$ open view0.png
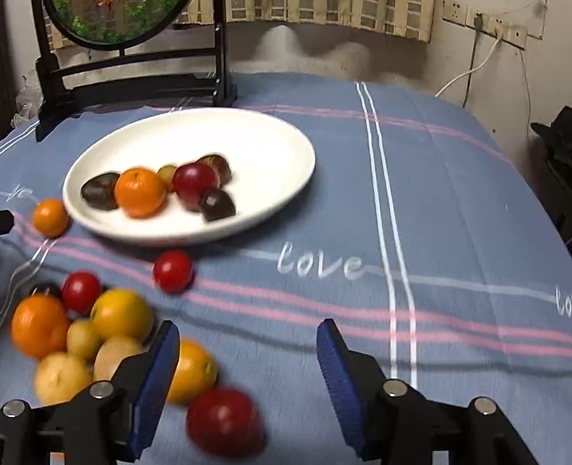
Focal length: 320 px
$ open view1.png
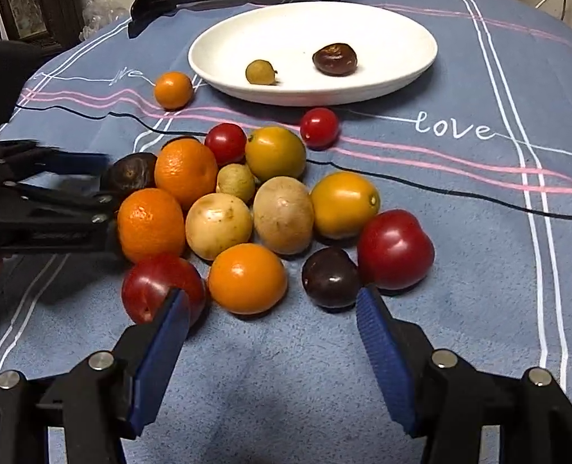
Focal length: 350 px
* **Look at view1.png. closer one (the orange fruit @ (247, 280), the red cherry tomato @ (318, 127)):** the orange fruit
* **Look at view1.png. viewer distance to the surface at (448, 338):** 6 in
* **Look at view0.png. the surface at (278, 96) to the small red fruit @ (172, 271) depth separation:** 11 in
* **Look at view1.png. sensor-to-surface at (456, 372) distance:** 3 in
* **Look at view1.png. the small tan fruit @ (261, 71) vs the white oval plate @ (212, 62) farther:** the white oval plate
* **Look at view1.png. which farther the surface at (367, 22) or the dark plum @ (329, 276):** the surface at (367, 22)
